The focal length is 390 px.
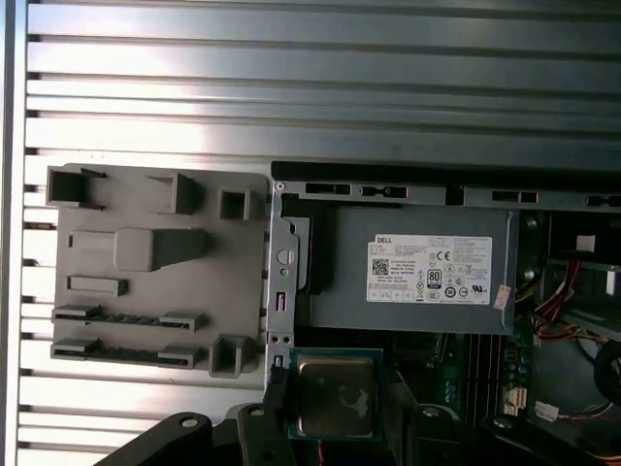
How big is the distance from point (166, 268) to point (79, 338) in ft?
0.395

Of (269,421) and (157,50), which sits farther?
(157,50)

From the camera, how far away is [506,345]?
0.379 metres

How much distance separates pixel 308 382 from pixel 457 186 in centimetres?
14.8

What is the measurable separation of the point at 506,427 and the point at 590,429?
401 millimetres

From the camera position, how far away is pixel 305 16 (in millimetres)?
395

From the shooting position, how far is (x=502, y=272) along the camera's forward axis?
24.0 centimetres

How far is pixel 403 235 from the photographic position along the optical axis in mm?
240

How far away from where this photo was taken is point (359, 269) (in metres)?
0.241

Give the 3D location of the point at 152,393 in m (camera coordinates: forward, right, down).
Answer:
(0.411, -0.171, 0.168)

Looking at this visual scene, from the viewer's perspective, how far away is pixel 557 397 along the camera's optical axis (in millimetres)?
393

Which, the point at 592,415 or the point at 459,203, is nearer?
the point at 459,203

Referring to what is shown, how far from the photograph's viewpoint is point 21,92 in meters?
0.405

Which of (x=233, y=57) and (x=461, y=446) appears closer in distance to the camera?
(x=461, y=446)

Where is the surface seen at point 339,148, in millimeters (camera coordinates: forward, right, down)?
(398, 29, -94)

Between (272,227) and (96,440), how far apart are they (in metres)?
0.363

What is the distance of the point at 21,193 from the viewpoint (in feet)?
1.338

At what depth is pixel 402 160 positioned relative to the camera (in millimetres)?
397

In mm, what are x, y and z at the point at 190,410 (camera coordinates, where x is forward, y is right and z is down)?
(412, -130, 186)

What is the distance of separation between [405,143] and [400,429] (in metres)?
0.329

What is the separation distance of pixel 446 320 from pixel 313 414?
12.5cm

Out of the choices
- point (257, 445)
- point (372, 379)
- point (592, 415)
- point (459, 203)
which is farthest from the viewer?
point (592, 415)

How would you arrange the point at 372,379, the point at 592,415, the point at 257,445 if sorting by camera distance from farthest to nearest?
the point at 592,415, the point at 372,379, the point at 257,445
